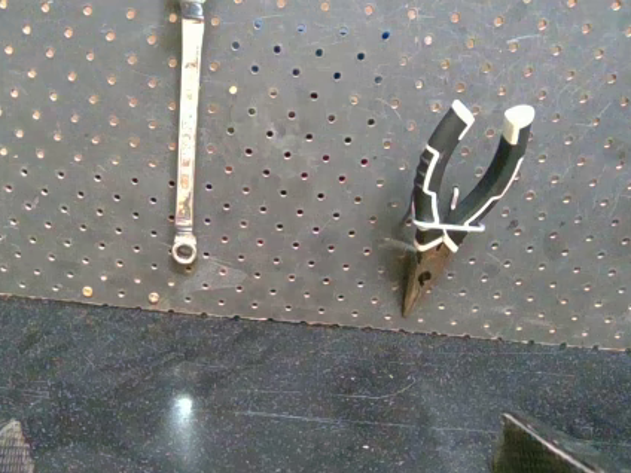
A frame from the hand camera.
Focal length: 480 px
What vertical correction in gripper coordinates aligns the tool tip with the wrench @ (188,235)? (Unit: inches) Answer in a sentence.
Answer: Go 2.4 inches down.
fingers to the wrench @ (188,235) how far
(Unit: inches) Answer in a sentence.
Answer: I estimate 10.5 inches.
